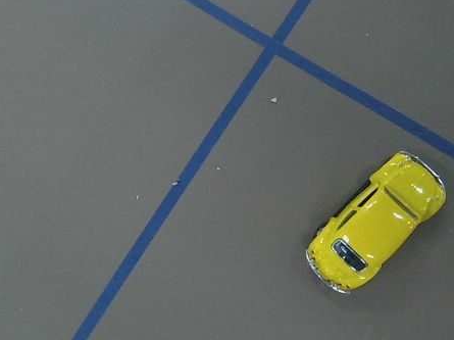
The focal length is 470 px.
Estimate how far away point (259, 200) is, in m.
0.35
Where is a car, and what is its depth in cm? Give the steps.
Position in the image: (375, 223)
Edge pixels: (321, 279), (429, 167)
Size in the image = sqrt((429 - 321)**2 + (279 - 167)**2) = 156 px
True size ~ 10.8 cm
Distance = focal length * true size / size in the image = 470 * 10.8 / 156 = 32.5 cm
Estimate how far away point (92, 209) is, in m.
0.37
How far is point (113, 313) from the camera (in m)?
0.35
